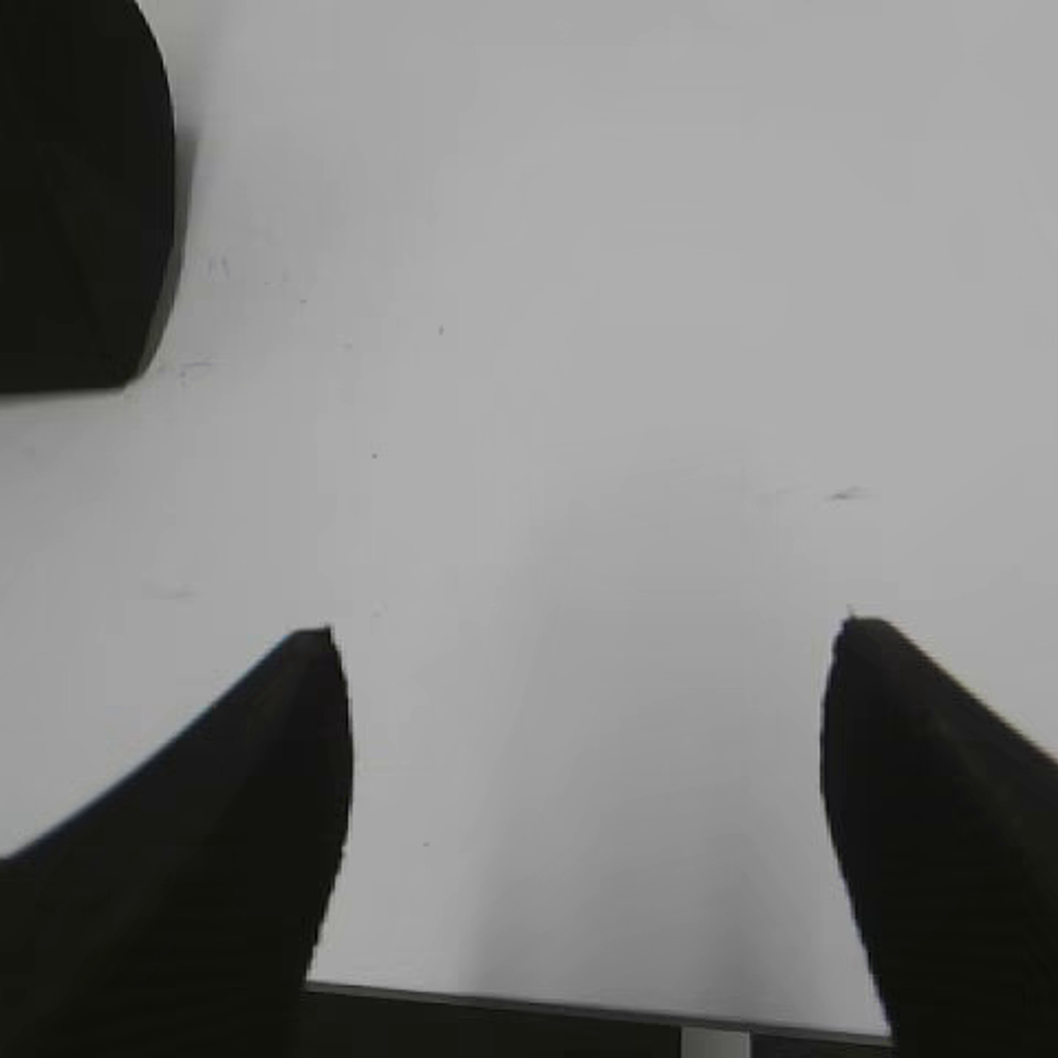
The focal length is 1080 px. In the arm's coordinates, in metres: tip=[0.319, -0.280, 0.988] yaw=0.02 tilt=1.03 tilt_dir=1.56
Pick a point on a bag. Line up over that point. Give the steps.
Bag: at (27, 199)
Spot straight below the gripper: (539, 1011)
Offset right in the picture ≈ -0.159 m
Offset up in the picture ≈ 0.212 m
Picture right, in the arm's axes = (cos(yaw), sin(yaw)) = (cos(0.02), sin(0.02)) = (1.000, 0.020)
Picture up, in the arm's axes = (-sin(yaw), cos(yaw)) = (-0.020, 1.000)
Move = offset right × picture right + offset up × picture up = -0.159 × (1.000, 0.020) + 0.212 × (-0.020, 1.000) = (-0.163, 0.209) m
Goal = tip + move = (0.319, -0.280) + (-0.163, 0.209) = (0.156, -0.071) m
Distance to move = √((-0.163)² + 0.209²) = 0.265 m
Lined up before moving (within 0.02 m)? 0.265 ≥ 0.02, so no
